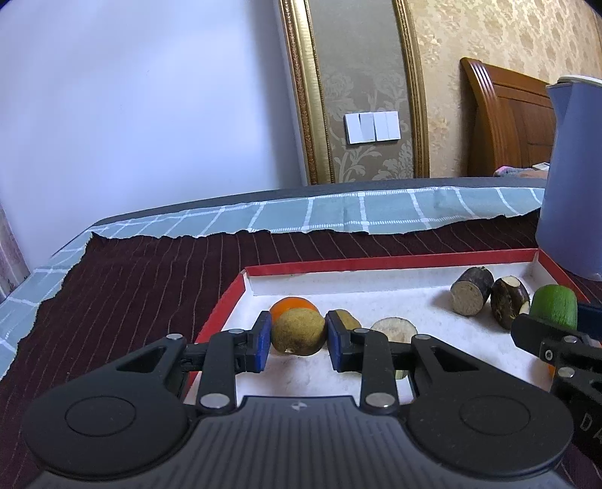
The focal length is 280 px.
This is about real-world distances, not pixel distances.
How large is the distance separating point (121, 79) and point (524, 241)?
1081 millimetres

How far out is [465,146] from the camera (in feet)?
2.852

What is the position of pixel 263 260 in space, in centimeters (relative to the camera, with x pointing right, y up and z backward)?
(-4.3, -1.3, -34.2)

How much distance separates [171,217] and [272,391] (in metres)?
0.497

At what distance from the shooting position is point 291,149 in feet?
2.745

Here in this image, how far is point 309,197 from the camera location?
519 mm

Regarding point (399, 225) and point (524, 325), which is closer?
point (524, 325)

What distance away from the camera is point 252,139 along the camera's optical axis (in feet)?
2.656

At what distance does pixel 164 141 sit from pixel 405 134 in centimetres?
75.1

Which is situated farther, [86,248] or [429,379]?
[86,248]

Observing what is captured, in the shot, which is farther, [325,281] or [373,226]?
[373,226]

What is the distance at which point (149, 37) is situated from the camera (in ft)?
1.973

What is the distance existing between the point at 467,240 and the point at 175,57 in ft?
2.924

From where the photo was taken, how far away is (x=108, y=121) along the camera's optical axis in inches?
27.51

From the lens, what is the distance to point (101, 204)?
2.656ft

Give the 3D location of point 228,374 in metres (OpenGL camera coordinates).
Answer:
(-0.020, -0.035, -0.073)

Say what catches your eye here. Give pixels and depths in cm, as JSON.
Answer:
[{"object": "round brown fruit", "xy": [298, 331], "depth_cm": 13.3}, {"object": "dark red cloth", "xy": [151, 275], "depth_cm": 35.2}]

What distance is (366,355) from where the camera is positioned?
86 millimetres
